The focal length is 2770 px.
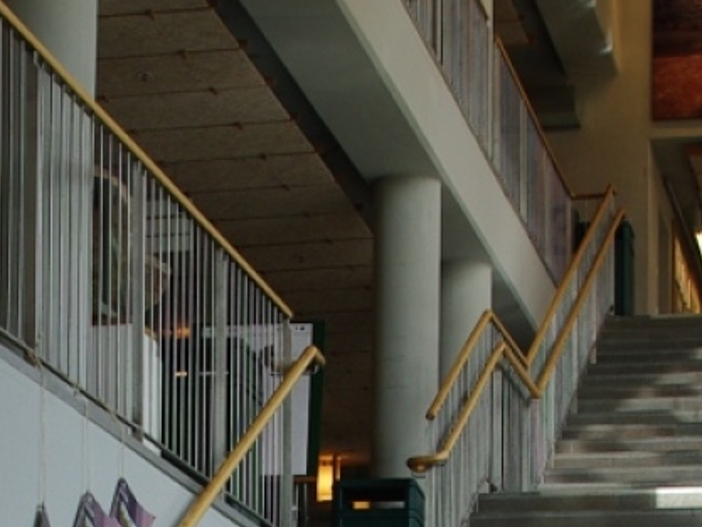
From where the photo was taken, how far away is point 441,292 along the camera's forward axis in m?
17.7

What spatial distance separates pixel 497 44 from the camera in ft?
61.7

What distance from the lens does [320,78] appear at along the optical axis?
47.1 feet

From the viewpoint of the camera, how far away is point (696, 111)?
80.8 feet

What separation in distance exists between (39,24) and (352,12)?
4.35 m

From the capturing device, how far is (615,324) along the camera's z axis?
2077cm

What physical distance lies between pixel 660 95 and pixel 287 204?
8244mm

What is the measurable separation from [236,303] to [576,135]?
13886 millimetres

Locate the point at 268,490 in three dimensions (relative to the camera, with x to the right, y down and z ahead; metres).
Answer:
(-0.35, 0.95, 11.62)

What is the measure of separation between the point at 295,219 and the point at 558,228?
4516 mm

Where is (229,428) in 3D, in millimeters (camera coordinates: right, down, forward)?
(-485, 659, 11079)

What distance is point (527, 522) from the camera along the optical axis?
47.1ft

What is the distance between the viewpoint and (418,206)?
16.0 meters

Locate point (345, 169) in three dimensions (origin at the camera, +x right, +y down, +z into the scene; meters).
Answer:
(-0.03, -0.54, 15.93)

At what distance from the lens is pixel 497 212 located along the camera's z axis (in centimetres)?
1828

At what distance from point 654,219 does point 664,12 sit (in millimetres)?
1853

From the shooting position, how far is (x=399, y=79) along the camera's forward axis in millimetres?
14759

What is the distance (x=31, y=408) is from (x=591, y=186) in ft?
55.2
